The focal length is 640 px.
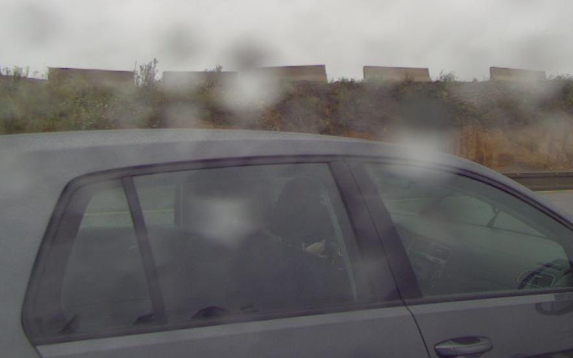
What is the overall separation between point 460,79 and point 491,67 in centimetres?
362

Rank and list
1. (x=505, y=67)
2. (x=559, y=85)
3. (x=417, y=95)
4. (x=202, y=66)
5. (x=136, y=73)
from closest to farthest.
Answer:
(x=136, y=73) < (x=202, y=66) < (x=417, y=95) < (x=559, y=85) < (x=505, y=67)

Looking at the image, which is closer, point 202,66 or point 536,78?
point 202,66

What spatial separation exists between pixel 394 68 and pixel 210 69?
9872 millimetres

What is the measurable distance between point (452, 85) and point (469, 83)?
80 cm

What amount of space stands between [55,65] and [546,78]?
881 inches

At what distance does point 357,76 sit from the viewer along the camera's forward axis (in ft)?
95.5

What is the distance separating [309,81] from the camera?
28.5m

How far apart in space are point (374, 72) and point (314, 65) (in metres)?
2.91

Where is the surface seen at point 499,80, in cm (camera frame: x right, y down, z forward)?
(1014, -448, 3023)

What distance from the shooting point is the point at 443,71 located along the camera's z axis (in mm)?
31331

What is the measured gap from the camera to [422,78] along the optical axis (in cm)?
2986

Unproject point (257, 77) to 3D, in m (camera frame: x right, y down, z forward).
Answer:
(-1.22, -4.24, 27.66)

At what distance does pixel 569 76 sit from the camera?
31199 millimetres

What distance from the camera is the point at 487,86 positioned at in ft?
98.0

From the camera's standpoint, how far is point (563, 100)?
99.3 feet

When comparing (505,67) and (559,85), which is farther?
(505,67)

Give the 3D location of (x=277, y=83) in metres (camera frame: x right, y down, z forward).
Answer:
(-0.37, -3.89, 27.25)

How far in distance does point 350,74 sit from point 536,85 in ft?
29.4

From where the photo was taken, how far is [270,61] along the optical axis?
1151 inches

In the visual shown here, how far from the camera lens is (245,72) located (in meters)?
27.6

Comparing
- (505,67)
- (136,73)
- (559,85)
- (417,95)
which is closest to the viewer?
(136,73)

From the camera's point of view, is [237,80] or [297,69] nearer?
[237,80]
